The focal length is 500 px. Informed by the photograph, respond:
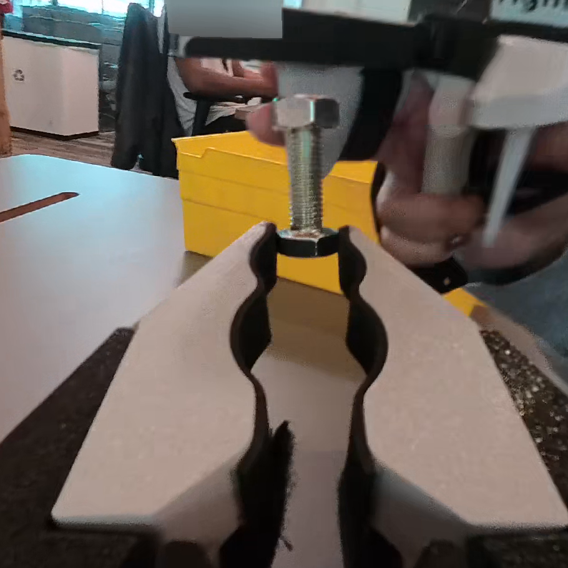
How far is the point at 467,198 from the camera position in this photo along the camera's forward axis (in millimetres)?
200

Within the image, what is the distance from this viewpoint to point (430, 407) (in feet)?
0.26

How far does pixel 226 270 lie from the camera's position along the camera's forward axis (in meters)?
0.11

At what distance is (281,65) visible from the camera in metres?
0.17

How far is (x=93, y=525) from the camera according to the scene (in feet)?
0.21

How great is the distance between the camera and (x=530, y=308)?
0.26 m

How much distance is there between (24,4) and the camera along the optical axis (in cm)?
509.8

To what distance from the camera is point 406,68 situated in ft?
0.60

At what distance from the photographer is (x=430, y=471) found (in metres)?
0.07
